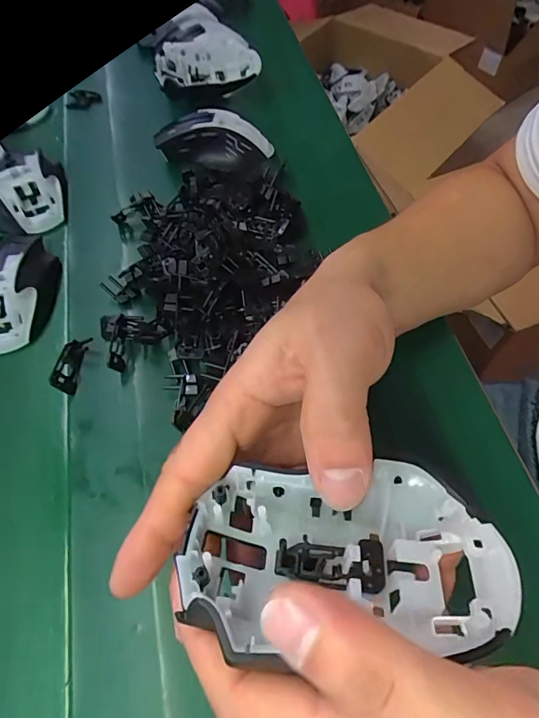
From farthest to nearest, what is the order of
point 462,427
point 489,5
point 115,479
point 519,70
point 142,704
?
point 519,70, point 489,5, point 462,427, point 115,479, point 142,704

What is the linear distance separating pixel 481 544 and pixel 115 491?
0.724ft

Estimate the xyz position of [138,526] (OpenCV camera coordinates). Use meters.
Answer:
(-0.051, 0.066, 0.168)

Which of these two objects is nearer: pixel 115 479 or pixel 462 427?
pixel 115 479

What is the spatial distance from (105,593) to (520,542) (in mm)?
366

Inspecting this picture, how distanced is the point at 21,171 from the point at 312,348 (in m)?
0.373

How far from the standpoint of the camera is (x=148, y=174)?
0.422 meters

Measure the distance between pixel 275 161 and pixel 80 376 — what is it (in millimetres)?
271

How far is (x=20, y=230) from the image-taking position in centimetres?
39.7

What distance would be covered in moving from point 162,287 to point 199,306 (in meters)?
0.032

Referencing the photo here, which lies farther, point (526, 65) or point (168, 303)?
point (526, 65)

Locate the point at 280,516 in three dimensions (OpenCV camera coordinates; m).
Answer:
(0.005, 0.068, 0.185)

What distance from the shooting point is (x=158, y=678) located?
23.5 cm

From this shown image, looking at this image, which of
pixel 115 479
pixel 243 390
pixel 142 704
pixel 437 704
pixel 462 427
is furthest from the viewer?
pixel 462 427

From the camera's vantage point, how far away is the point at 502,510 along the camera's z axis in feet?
1.354

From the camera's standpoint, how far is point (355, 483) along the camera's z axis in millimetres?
158

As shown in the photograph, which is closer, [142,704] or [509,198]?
[142,704]

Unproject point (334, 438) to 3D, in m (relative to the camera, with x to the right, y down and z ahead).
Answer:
(0.023, 0.029, 0.156)

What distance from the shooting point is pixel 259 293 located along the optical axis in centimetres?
35.0

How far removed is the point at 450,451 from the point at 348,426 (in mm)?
315

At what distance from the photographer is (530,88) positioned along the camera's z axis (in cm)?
132.5

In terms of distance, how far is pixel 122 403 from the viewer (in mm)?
315

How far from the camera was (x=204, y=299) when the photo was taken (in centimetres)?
33.3
